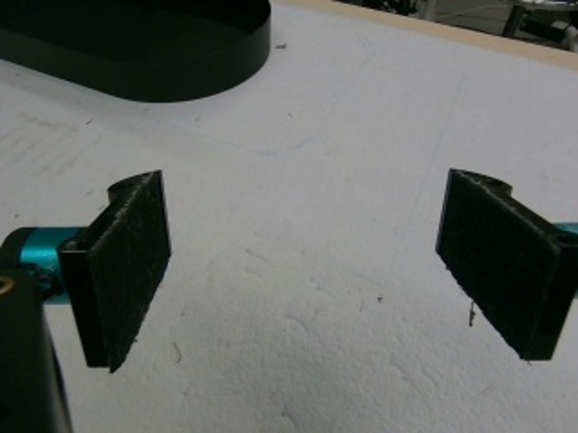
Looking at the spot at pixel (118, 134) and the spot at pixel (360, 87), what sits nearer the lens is the spot at pixel (118, 134).
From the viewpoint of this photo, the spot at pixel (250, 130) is 24.9 cm away.
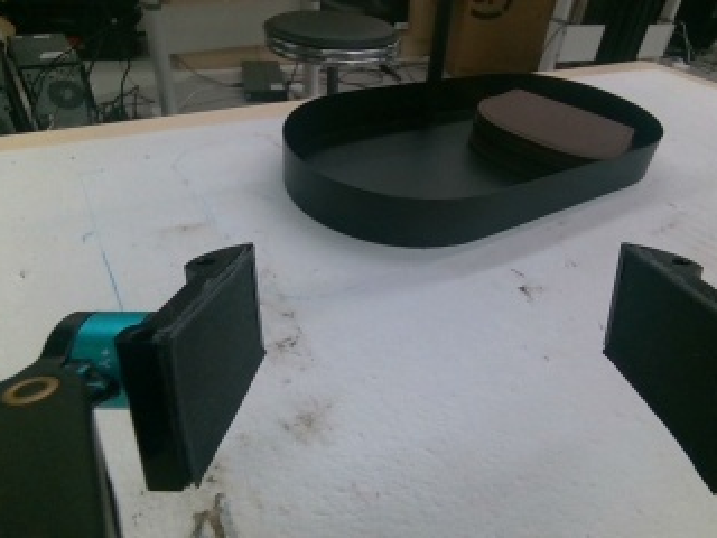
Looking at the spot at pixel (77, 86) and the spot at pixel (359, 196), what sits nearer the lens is the spot at pixel (359, 196).
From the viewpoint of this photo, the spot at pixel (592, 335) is 21.5 cm away.
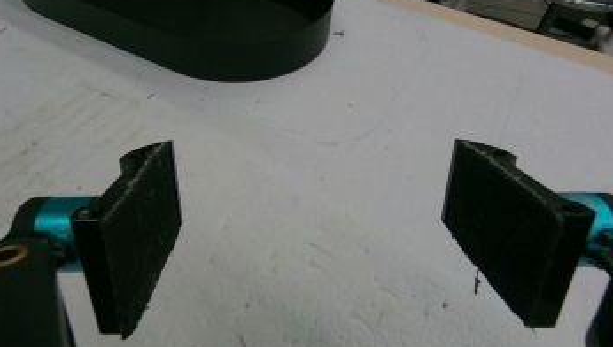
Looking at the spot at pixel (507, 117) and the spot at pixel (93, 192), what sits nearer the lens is the spot at pixel (93, 192).
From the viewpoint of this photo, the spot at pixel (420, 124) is 25.2 cm away.
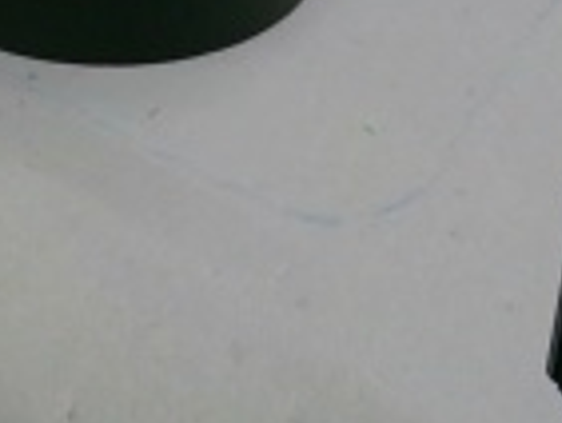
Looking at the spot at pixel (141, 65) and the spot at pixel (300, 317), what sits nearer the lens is the spot at pixel (300, 317).
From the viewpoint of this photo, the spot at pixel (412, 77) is 27.3 cm away.
